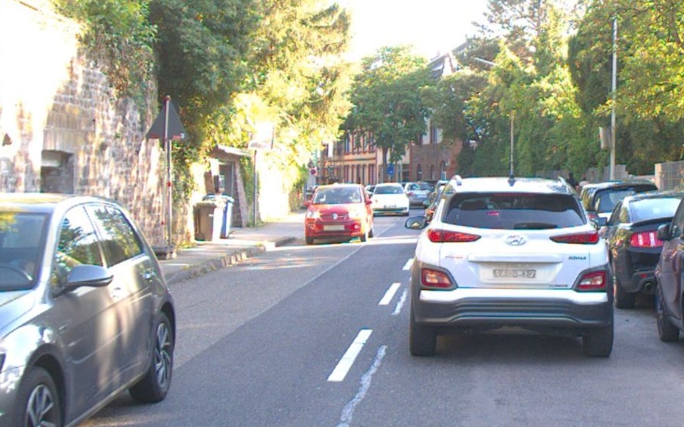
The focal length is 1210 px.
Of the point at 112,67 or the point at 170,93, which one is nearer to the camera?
the point at 112,67

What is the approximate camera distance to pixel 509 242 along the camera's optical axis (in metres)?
9.89

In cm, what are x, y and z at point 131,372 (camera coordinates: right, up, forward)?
(-130, -94, 777)

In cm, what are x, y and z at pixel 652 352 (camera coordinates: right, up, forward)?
(287, -123, 1098)

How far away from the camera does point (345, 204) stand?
3228 cm

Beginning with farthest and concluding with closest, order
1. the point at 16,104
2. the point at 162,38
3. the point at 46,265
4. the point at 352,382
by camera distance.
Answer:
the point at 162,38 → the point at 16,104 → the point at 352,382 → the point at 46,265

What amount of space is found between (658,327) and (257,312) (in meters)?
4.75

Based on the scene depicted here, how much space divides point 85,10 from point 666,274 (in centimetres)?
1292

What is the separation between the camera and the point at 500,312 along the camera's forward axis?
9.84m

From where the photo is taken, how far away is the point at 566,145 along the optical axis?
2245 inches

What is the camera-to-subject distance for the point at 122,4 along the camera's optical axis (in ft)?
72.5

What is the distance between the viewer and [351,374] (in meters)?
9.64

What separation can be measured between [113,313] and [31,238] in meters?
0.75

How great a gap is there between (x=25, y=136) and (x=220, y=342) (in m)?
6.58

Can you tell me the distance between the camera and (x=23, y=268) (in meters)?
7.57

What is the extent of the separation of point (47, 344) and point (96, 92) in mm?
14971

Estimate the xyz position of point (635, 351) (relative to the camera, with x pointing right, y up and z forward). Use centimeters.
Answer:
(269, -122, 1090)

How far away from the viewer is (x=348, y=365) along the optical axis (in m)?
10.2

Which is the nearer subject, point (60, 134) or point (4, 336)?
point (4, 336)

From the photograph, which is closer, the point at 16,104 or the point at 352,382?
the point at 352,382

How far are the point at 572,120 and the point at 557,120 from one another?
4.97 meters

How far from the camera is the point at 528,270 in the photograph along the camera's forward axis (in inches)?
387

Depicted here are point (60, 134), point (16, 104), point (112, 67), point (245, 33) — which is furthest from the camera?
point (245, 33)
